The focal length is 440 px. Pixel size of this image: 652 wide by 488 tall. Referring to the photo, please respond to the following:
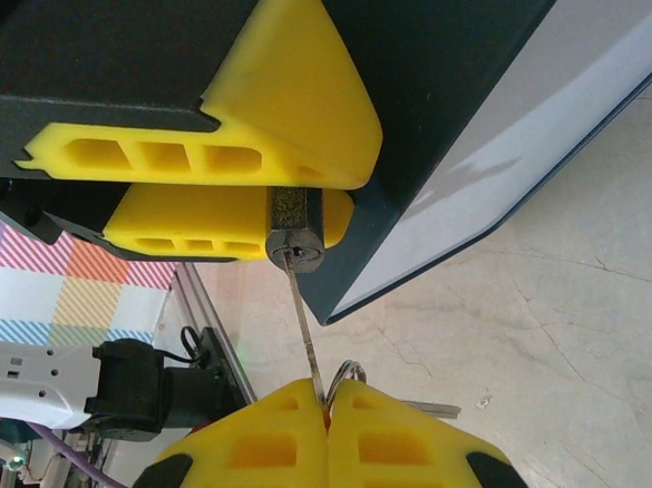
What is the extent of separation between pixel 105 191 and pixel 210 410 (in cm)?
40.0

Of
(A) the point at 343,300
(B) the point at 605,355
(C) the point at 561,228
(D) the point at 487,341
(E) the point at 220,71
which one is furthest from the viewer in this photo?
(D) the point at 487,341

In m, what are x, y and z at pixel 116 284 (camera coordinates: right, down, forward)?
(-0.344, 0.067, 0.712)

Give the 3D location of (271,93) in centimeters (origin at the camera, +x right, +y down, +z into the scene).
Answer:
(-0.9, -2.4, 7.0)

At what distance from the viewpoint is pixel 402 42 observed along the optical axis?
0.098 m

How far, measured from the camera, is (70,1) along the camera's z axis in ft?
0.210

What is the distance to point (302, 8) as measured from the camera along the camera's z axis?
7.5 centimetres

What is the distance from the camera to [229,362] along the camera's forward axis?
500 mm

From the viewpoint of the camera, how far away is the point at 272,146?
7.3 cm

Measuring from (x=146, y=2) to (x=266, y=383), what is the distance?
397 mm

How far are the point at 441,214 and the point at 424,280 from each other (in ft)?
0.495

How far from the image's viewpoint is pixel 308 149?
0.078 metres

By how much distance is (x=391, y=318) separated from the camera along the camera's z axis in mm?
304

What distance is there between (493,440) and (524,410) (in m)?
0.025

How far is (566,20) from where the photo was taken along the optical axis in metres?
0.084

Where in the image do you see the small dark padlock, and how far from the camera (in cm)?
(294, 225), 9.0 cm

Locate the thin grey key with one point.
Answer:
[305,329]

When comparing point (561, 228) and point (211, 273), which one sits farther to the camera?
point (211, 273)

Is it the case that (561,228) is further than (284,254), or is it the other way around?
(561,228)
